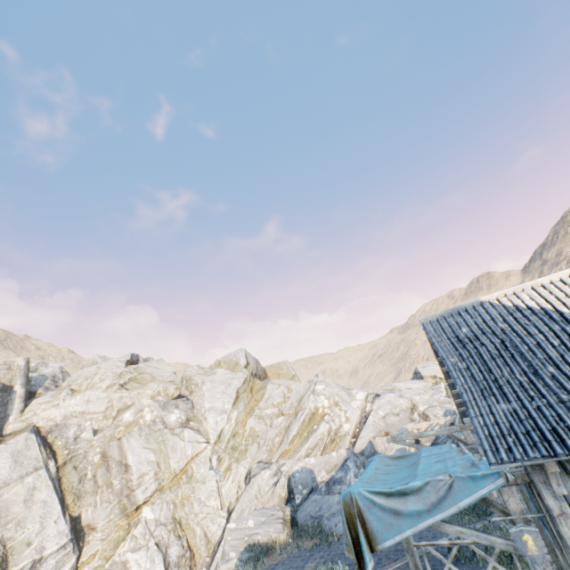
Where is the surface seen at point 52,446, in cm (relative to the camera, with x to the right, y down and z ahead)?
(-1823, 1270, 2239)

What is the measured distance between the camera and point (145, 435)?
74.9ft

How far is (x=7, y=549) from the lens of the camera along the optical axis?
17.3 m

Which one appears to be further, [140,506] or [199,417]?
[199,417]

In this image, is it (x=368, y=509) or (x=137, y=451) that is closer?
(x=368, y=509)

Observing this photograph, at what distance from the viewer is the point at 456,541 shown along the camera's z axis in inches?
294

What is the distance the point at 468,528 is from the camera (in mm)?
5434

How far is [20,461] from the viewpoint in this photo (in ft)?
66.9

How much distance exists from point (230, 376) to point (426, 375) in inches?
776

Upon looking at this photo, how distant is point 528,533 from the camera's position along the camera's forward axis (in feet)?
15.6

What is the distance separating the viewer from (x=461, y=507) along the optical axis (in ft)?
17.7

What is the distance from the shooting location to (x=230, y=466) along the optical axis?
2120 centimetres

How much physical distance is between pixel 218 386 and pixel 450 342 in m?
23.7

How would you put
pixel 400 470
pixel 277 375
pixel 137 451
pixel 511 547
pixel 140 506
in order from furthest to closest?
pixel 277 375 → pixel 137 451 → pixel 140 506 → pixel 400 470 → pixel 511 547

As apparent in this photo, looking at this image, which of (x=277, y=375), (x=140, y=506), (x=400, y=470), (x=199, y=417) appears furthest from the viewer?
(x=277, y=375)

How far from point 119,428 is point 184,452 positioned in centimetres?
658

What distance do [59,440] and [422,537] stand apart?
26.5m

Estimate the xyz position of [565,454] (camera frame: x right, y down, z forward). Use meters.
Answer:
(4.26, 2.58, 4.34)

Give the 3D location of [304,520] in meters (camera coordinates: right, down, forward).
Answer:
(0.92, 11.35, 13.73)

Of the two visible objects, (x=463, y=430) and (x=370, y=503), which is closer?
(x=370, y=503)

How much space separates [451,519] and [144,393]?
25.6 meters

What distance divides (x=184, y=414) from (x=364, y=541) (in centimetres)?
2230

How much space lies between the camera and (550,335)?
5.98 meters
